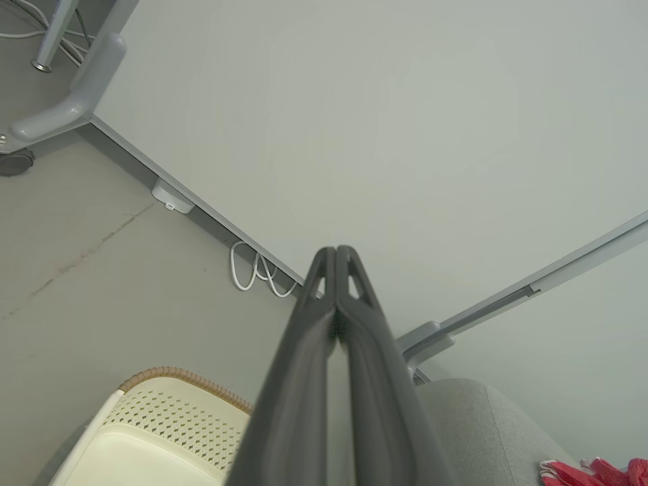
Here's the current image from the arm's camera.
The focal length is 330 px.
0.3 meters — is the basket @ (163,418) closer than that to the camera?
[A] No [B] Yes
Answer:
A
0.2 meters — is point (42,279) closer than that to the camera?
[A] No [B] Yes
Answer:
A
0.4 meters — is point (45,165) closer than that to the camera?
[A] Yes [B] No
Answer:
B
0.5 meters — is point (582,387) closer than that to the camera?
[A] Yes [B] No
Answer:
B
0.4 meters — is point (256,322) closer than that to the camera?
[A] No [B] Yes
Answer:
A
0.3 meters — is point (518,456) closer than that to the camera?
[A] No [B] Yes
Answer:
A
